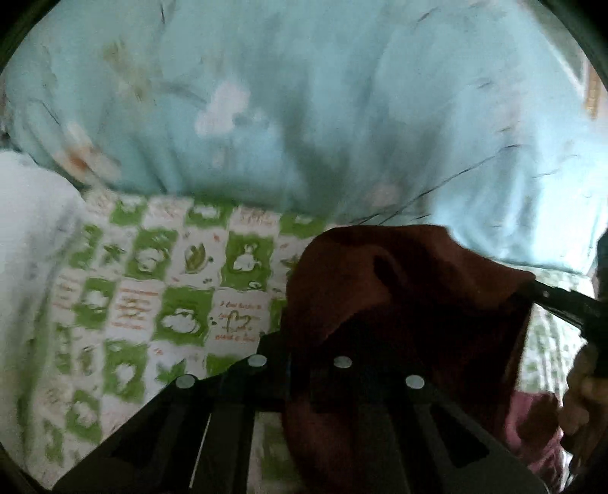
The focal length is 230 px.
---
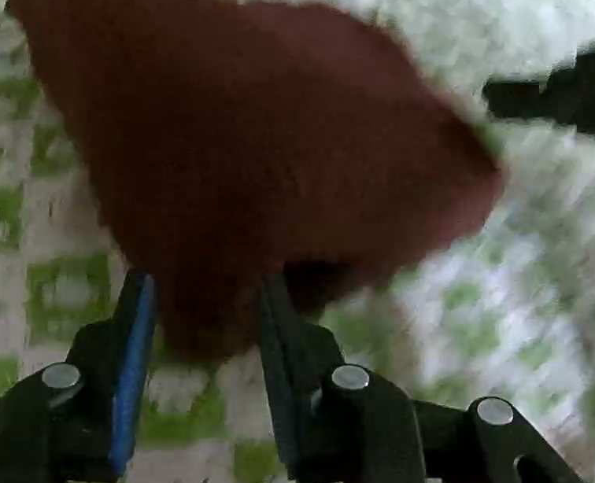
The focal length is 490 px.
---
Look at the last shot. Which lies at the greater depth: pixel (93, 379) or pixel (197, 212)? pixel (197, 212)
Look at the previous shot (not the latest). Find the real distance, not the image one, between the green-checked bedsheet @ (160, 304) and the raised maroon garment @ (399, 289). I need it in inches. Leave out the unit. 6.5
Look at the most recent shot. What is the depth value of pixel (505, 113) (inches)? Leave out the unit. 10.1
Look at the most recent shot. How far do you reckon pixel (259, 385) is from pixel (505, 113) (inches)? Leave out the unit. 7.7
